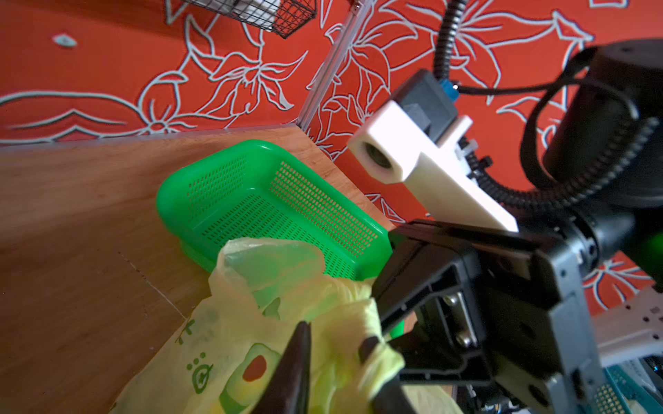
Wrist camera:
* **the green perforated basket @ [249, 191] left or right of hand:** left
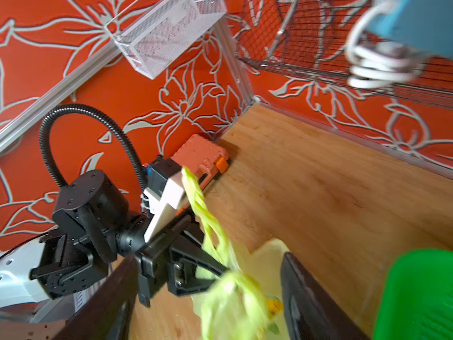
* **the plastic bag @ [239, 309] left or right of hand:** right
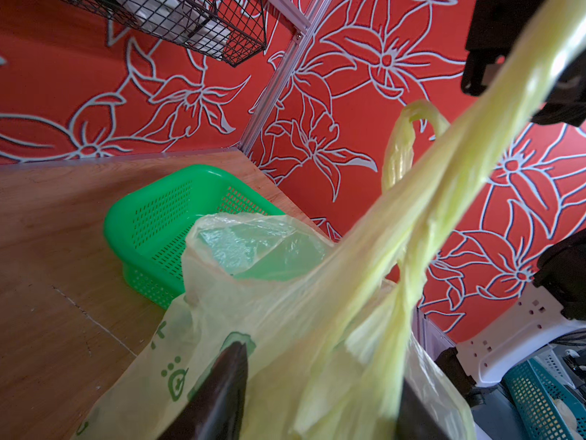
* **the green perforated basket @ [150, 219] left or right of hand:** left
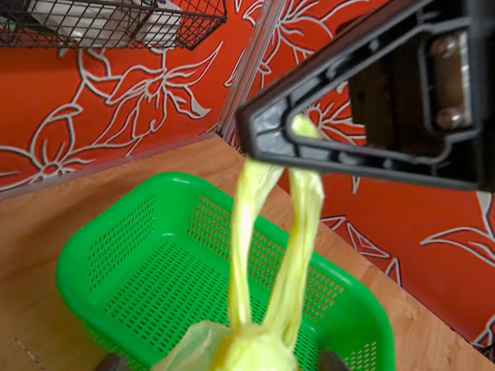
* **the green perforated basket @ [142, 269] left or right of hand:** left
